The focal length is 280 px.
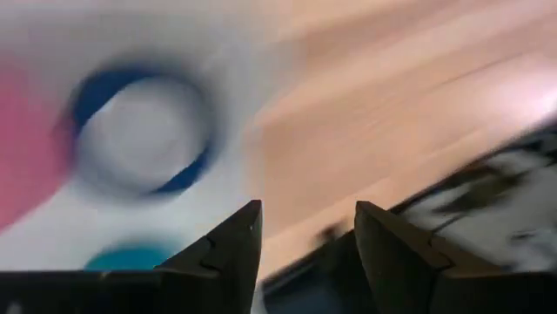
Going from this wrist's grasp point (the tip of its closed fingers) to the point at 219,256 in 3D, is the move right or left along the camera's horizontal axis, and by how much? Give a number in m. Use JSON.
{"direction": "left", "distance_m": 0.024}

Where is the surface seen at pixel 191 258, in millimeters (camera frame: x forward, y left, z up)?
(63, 20, -22)

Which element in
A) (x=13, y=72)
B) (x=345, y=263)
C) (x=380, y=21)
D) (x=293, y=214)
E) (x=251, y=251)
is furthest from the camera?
(x=345, y=263)

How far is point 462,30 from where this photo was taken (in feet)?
0.691

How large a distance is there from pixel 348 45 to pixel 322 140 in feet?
0.209

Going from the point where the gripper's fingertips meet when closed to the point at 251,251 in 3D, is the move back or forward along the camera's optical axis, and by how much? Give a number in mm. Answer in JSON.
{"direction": "back", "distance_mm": 26}

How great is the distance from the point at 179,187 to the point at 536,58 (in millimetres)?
349

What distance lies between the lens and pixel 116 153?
0.142 metres

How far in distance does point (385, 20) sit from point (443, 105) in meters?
0.108

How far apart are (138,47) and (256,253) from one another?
10.4 cm

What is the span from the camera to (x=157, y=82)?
0.444 ft

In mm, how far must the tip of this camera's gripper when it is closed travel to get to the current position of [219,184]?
84

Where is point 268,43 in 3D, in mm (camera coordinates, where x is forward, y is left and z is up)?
(150, 7, 62)

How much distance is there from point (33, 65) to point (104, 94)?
0.084 feet

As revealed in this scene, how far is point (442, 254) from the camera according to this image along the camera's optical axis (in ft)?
0.212

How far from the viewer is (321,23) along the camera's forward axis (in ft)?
0.521

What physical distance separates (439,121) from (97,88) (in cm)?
25.6

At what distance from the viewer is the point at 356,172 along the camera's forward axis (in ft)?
0.759

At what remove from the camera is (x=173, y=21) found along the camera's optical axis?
12.7 centimetres

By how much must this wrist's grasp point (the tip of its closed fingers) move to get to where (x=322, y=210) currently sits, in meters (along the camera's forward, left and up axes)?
(0.126, -0.025, -0.023)

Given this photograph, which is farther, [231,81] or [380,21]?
[380,21]

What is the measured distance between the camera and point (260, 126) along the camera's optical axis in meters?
0.172

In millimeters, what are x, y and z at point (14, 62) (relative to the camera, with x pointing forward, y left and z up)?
(110, 105, 38)

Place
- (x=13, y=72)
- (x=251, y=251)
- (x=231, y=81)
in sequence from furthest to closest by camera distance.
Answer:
1. (x=231, y=81)
2. (x=13, y=72)
3. (x=251, y=251)

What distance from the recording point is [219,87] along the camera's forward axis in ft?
0.489

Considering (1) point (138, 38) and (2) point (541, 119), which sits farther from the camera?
(2) point (541, 119)

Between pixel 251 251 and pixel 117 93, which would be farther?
pixel 117 93
